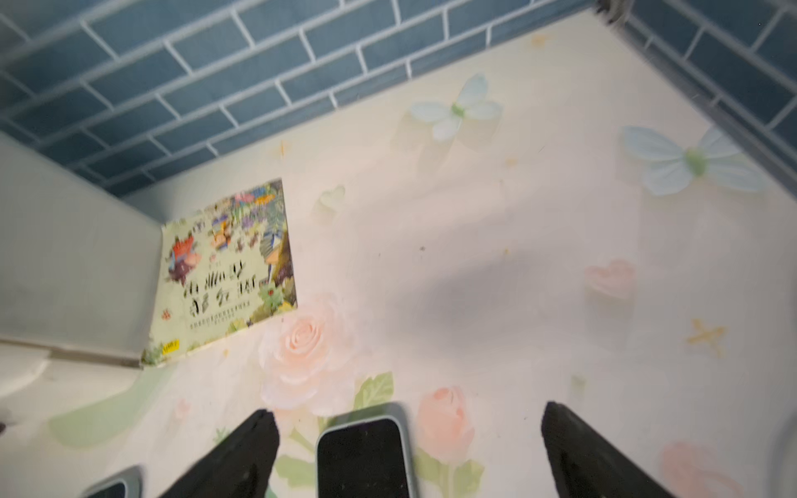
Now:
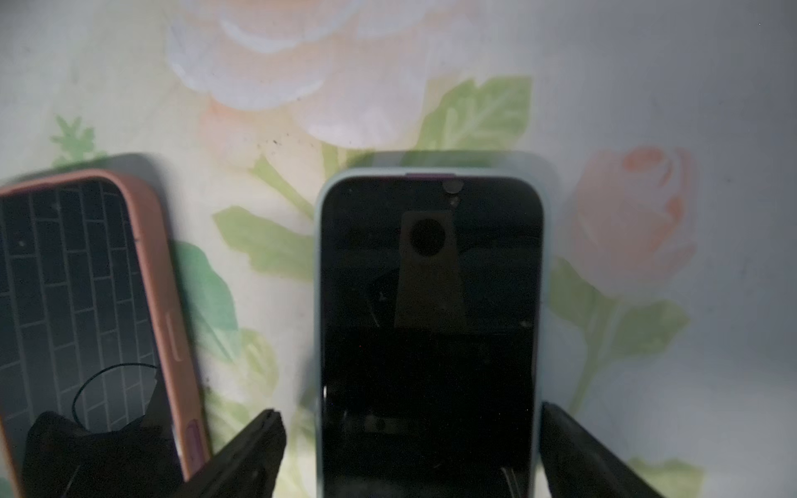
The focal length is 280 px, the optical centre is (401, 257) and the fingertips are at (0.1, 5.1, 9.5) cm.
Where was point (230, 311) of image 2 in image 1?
out of view
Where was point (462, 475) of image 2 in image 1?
out of view
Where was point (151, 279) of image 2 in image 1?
out of view
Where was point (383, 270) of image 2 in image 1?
[343, 473]
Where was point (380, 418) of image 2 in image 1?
out of view
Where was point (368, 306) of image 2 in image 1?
[337, 493]
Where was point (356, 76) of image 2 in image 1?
[329, 386]
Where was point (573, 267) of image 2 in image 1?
[425, 451]
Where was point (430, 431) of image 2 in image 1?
out of view
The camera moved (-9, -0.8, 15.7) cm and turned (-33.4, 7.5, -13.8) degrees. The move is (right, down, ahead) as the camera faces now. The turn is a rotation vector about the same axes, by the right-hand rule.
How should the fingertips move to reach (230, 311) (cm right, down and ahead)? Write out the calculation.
Match in image 1: out of view, so can't triangulate
Estimated depth ≈ 10.7 cm
Right of the camera ≈ -6.6 cm
Down from the camera ≈ 1.9 cm
Offset = (right, down, depth) - fingertips = (-6.6, 1.9, 10.7) - (0.1, 5.1, 9.5) = (-6.7, -3.2, 1.2) cm
Would closing now pinch that exact spot? no
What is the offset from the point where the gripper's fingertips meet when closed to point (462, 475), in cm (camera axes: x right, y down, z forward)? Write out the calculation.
Match in image 1: out of view, so can't triangulate
Estimated depth ≈ 9.8 cm
Right of the camera ≈ 2.1 cm
Down from the camera ≈ 7.1 cm
Offset = (right, down, depth) - fingertips = (2.1, 7.1, 9.8) - (0.1, 5.1, 9.5) = (2.0, 2.0, 0.3) cm
Would closing now pinch that exact spot? no
